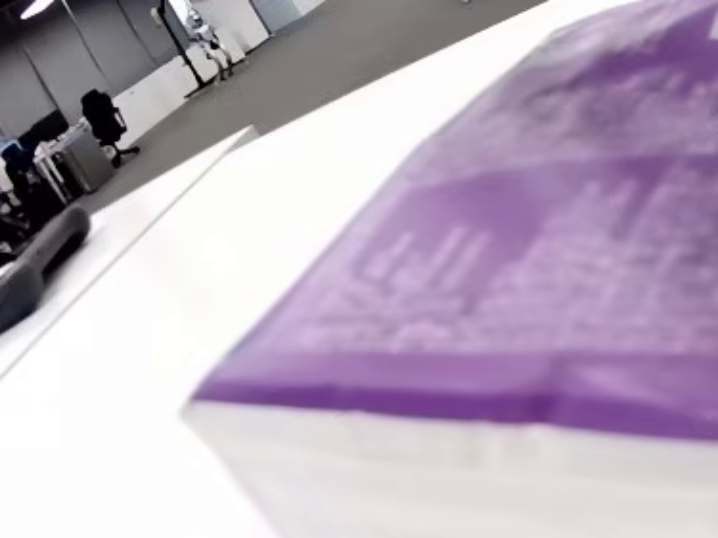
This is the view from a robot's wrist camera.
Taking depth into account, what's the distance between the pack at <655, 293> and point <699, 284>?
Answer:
0.4 cm
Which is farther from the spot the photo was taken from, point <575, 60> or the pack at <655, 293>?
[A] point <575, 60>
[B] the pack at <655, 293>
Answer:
A
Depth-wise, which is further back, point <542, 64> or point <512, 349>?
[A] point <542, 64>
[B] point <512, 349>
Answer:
A
